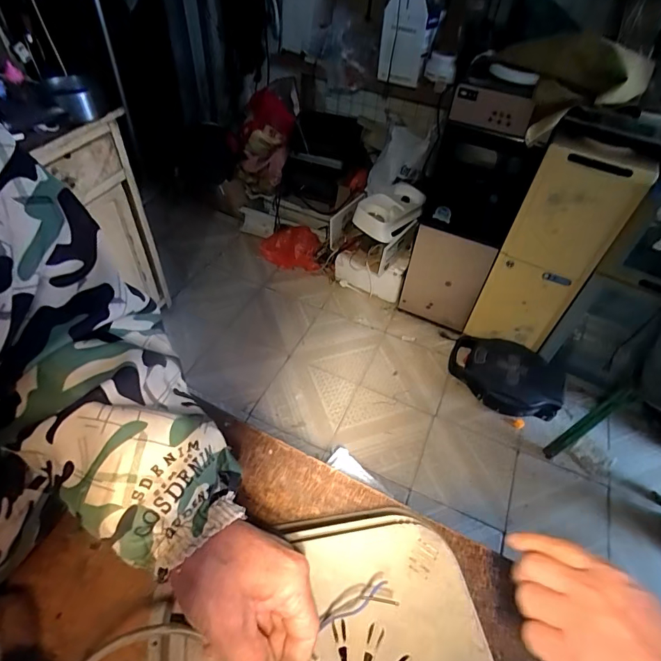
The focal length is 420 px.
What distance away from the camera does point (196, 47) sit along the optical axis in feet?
6.652

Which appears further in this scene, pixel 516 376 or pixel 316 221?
pixel 316 221

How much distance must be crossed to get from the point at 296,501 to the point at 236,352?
1153mm

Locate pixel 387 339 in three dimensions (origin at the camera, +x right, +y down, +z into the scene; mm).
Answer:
(222, 36, 1634)

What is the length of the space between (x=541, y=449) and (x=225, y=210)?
1.626 meters

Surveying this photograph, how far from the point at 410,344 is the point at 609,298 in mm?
656

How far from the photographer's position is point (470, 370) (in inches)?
57.69

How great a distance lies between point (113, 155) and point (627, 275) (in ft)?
5.019

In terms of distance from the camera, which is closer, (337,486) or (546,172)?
(337,486)

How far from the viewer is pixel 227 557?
26.5 cm

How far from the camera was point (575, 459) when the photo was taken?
4.571 ft

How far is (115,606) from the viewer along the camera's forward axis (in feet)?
1.455

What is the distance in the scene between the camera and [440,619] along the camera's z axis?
337 mm

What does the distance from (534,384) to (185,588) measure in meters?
1.369

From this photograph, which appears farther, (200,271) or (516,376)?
(200,271)

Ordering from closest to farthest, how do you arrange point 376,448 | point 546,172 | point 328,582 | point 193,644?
point 193,644 → point 328,582 → point 546,172 → point 376,448

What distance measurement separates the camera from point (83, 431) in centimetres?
27.6

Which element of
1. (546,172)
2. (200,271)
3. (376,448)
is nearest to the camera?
(546,172)

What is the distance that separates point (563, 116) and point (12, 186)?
1.083 m

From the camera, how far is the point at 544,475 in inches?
52.97

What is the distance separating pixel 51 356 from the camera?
30.4cm

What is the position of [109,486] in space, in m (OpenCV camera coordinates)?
(-0.140, 0.098, 0.267)

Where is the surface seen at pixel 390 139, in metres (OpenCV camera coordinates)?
(0.198, -0.628, 1.386)
